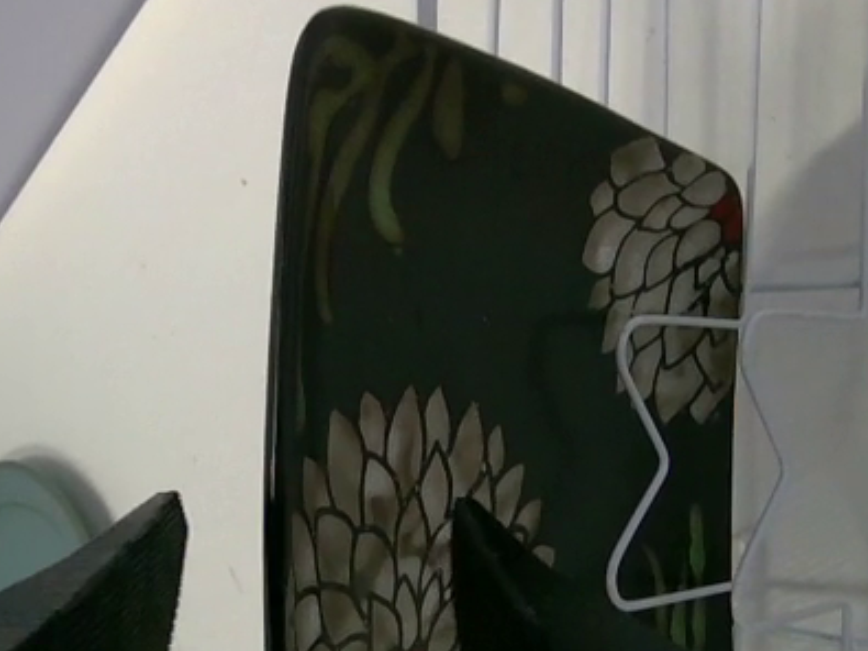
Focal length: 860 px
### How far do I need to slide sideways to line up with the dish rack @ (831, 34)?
right: 15.8 cm

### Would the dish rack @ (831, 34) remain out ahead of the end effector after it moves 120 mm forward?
yes

